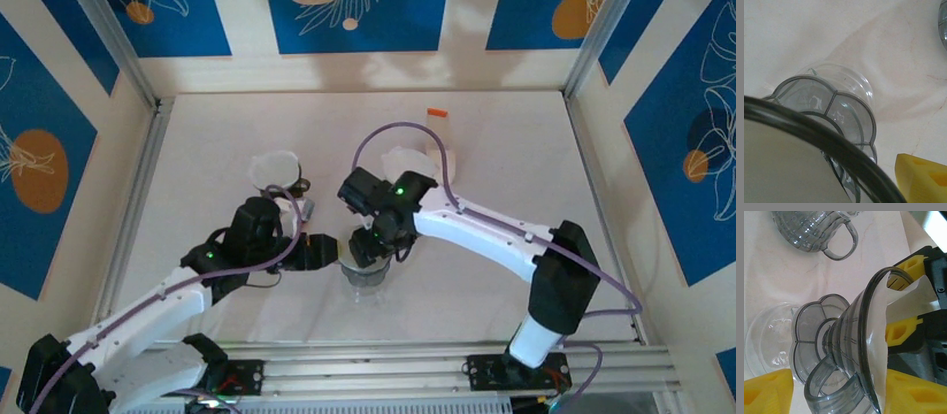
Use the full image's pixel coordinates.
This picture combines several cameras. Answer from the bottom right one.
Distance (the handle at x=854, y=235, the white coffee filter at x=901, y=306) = 163 millimetres
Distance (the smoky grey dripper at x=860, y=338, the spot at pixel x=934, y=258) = 100 millimetres
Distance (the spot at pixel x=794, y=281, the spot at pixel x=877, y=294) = 196 millimetres
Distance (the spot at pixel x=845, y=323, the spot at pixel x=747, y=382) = 61 millimetres
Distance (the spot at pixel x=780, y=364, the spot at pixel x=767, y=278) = 117 millimetres
